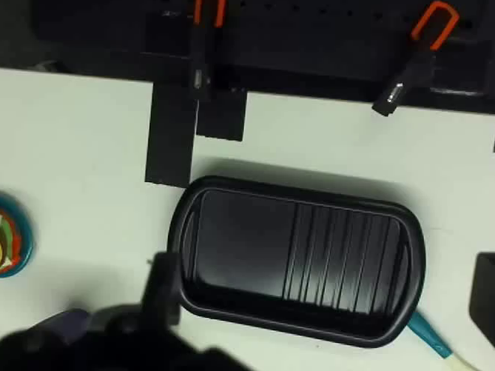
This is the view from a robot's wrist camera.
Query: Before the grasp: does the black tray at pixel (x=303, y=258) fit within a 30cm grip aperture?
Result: yes
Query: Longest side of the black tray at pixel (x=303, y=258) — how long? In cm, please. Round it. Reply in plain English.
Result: 26cm or so.
